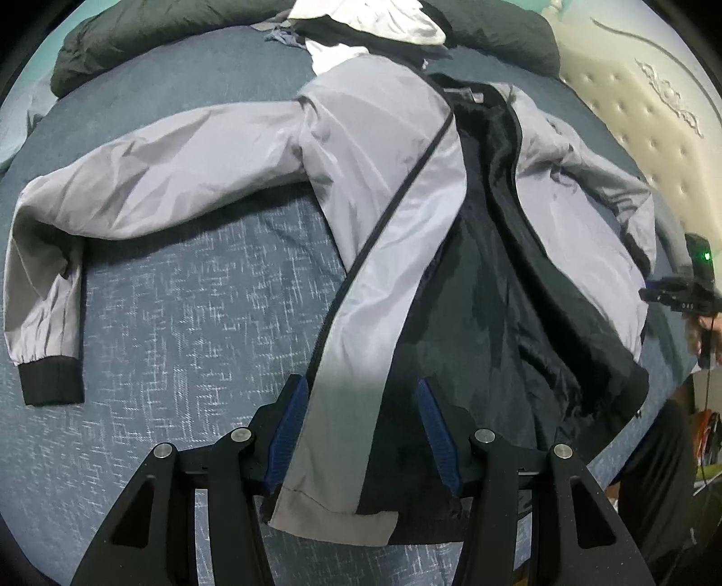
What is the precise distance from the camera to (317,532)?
5.32 inches

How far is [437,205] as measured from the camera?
0.23 m

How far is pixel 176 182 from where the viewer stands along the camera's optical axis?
0.558ft

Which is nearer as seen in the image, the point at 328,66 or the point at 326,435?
the point at 326,435

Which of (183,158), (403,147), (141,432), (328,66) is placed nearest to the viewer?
(141,432)

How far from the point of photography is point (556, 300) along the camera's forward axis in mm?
217

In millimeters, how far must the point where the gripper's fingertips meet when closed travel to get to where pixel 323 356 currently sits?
52

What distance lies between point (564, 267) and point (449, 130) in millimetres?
199

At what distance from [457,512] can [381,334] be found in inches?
5.81

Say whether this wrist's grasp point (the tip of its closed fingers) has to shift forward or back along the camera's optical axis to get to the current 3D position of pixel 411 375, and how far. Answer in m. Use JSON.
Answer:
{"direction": "forward", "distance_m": 0.045}

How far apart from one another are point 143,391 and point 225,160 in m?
0.19

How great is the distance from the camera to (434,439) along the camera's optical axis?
0.277 ft

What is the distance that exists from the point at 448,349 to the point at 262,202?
0.20m

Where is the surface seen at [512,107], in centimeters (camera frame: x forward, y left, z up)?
(25.6, -20.5, 25.9)

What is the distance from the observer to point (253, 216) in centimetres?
22.1

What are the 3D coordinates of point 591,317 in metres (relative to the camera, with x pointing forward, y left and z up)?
(0.204, -0.234, -0.015)

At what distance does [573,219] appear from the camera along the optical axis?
291 millimetres

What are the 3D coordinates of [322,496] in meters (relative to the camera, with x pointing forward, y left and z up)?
(0.141, 0.023, -0.123)

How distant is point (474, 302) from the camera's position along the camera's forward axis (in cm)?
19.9

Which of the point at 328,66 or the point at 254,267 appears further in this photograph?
the point at 328,66

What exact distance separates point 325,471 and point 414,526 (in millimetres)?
78

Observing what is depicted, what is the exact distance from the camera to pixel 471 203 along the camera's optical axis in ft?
0.90

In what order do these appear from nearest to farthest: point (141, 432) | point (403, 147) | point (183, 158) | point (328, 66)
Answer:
point (141, 432), point (183, 158), point (403, 147), point (328, 66)

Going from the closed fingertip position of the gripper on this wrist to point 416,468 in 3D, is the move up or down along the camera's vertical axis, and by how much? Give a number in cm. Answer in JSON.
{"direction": "down", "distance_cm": 7.3}

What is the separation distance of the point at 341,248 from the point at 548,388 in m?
0.21

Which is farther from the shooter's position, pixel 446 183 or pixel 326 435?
pixel 446 183

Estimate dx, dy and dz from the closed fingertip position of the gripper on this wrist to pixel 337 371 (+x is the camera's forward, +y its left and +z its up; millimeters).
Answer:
(46, 14, -11)
